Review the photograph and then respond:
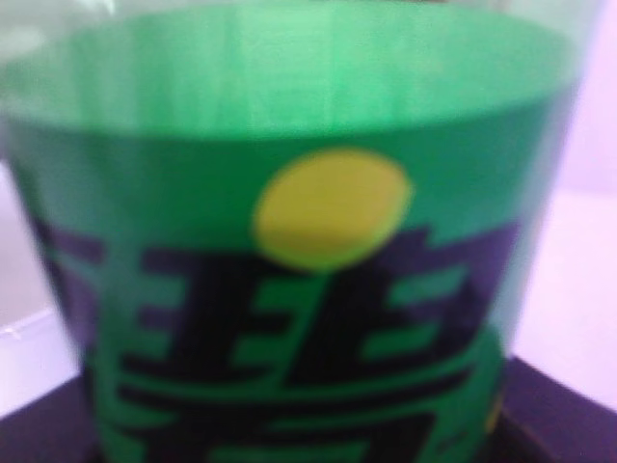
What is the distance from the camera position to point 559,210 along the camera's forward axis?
0.286 m

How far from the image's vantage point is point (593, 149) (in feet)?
0.895

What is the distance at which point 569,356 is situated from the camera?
0.682 ft

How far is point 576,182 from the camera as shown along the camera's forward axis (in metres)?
0.287

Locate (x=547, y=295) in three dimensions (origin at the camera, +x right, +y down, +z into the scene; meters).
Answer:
(0.118, 0.041, 0.238)

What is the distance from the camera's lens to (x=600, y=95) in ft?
0.838

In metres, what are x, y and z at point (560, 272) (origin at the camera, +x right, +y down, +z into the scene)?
(0.131, 0.031, 0.251)

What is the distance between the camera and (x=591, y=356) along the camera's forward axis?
208 mm

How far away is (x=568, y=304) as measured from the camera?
23.3 centimetres

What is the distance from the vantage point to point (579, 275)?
0.815ft

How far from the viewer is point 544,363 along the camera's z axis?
0.206 m
